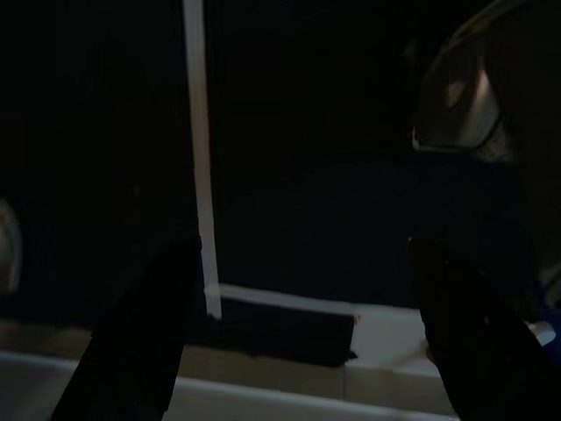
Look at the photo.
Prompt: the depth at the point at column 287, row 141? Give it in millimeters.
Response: It's 399 millimeters away.

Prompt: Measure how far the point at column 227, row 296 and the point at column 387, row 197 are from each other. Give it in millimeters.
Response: Around 260 millimeters, point to point.

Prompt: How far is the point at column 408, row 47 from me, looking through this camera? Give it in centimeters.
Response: I'd say 33.2 centimeters.

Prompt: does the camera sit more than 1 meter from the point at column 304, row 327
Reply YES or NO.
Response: NO

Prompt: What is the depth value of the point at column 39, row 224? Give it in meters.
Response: Maybe 0.500 meters.

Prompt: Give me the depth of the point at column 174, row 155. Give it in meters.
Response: Looks like 0.430 meters.

